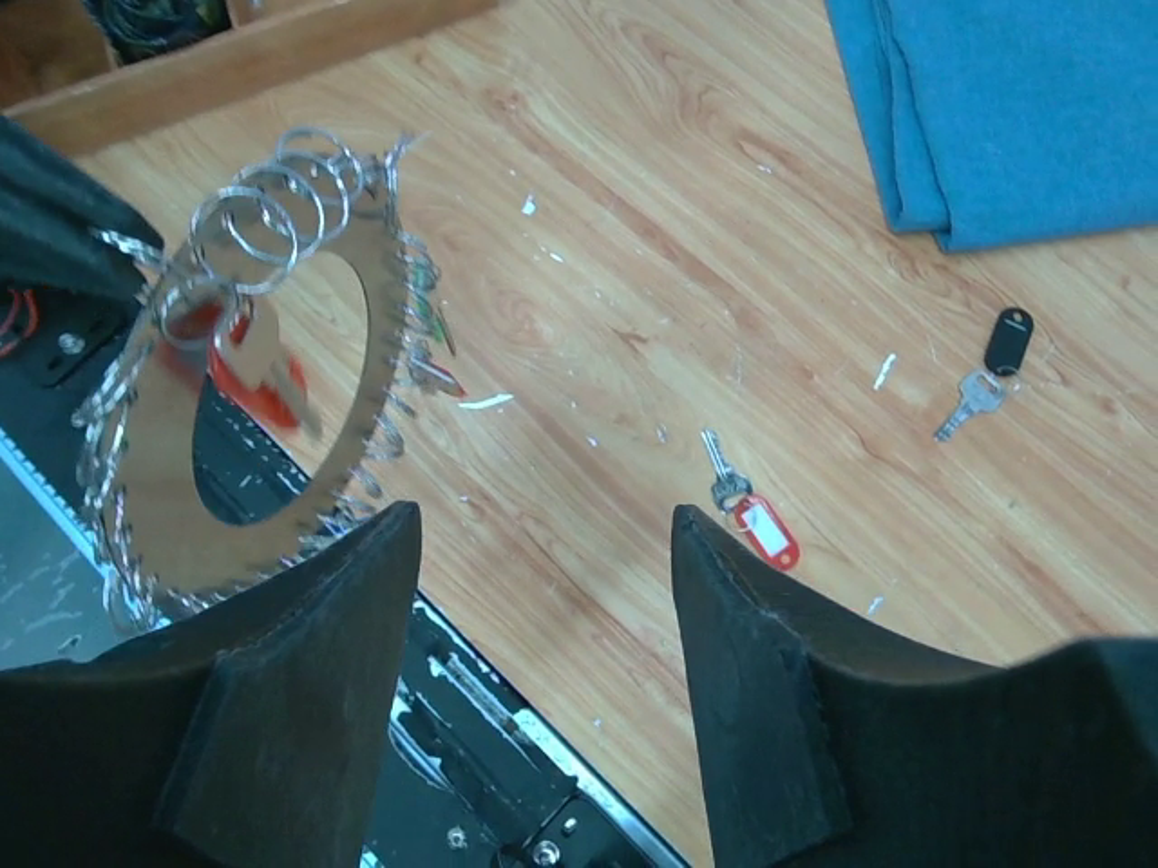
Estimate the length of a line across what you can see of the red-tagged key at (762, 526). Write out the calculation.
Physical span ≈ 4.9 cm
Opposite edges: (742, 500), (794, 567)
Span in pixels = √((794 − 742)² + (567 − 500)²) = 85 px
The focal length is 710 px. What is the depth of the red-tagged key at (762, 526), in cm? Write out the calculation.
Distance = focal length × physical span ÷ span in pixels = 710 × 4.9 ÷ 85 = 40.9 cm
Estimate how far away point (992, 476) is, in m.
0.420
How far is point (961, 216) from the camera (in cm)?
43.0
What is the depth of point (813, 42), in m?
0.487
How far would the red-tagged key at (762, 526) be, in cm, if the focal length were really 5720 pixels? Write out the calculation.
Distance = focal length × physical span ÷ span in pixels = 5720 × 4.9 ÷ 85 = 329.7 cm
